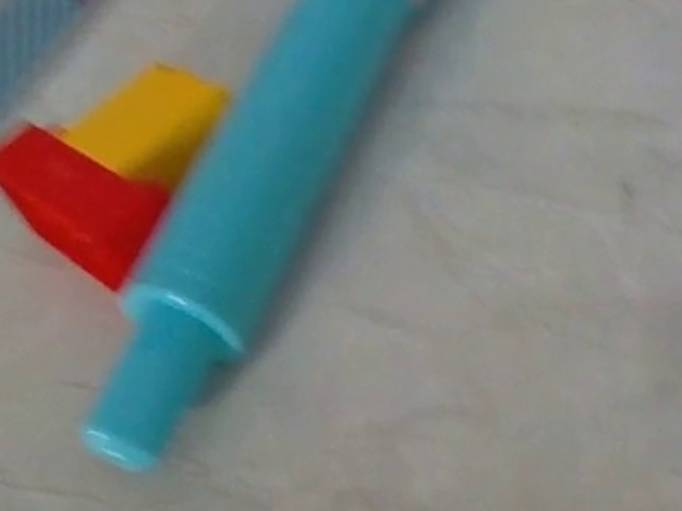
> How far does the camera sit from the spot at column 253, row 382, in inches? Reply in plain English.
Relative to the camera, the spot at column 253, row 382 sits at a depth of 8.3 inches.
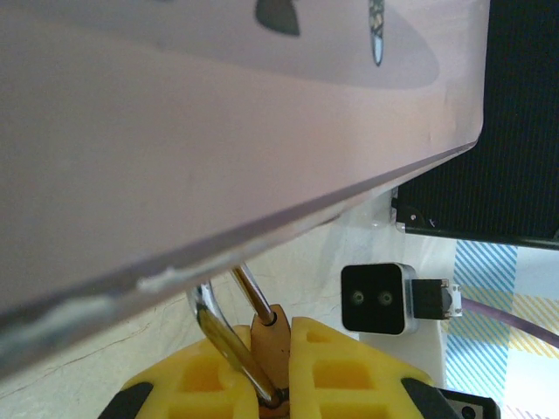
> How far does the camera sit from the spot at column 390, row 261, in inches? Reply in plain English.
Relative to the camera, the spot at column 390, row 261 sits at a depth of 19.4 inches.
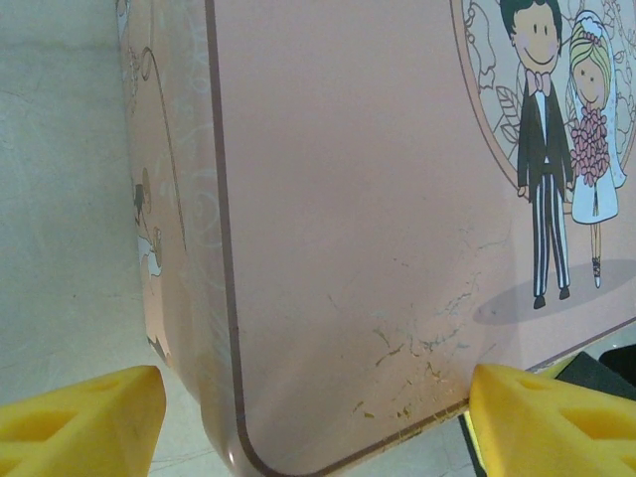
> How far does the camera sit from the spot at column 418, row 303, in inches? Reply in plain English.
Relative to the camera, the spot at column 418, row 303 sits at a depth of 3.5 inches.
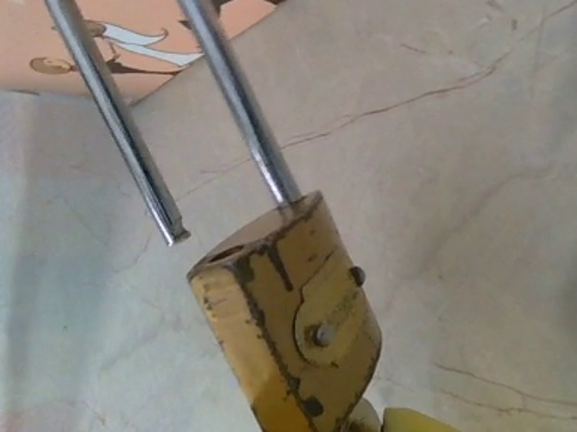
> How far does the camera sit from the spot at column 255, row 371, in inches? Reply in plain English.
Relative to the camera, the spot at column 255, row 371 sits at a depth of 2.8 inches.
